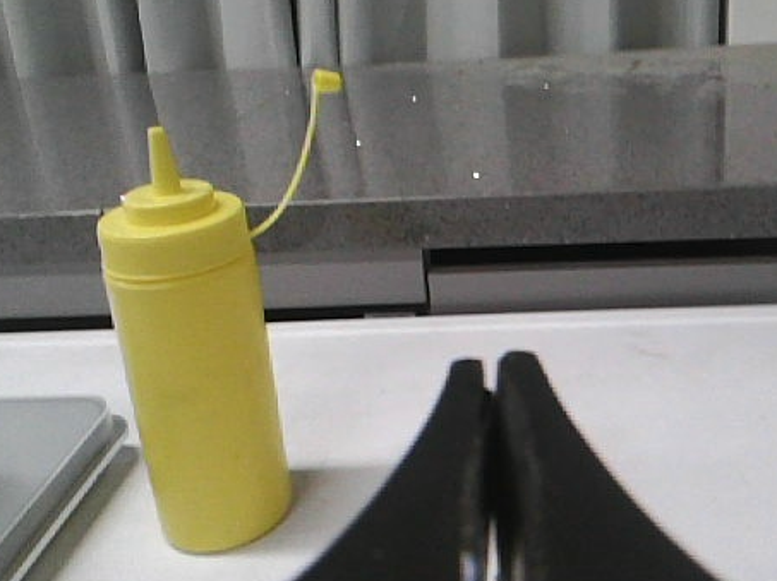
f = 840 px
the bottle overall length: 19.8 cm
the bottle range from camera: 35.4 cm
